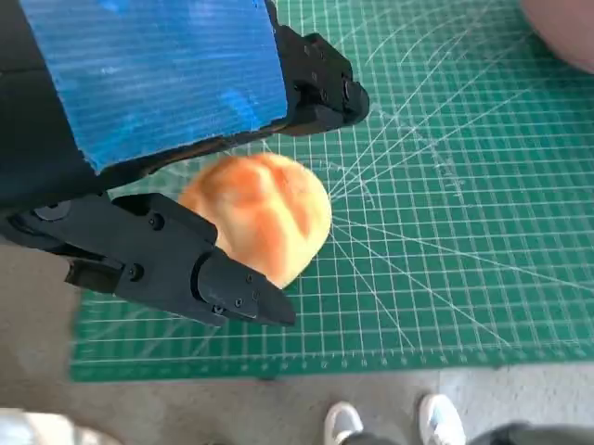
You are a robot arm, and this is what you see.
How far does the camera sit from point (406,59), in mm? Reply in plain English.
In this image, the depth of point (406,59) is roughly 259 mm.
Which one is closer to the lens, point (547,76) or the green cutting mat at (445,232), in this image? Reply in plain English.
Of point (547,76) and the green cutting mat at (445,232), nearest the camera position is the green cutting mat at (445,232).
What depth would a depth sensor at the camera report for point (480,226), in mm? Reply in plain English.
Looking through the camera, point (480,226) is about 205 mm away.
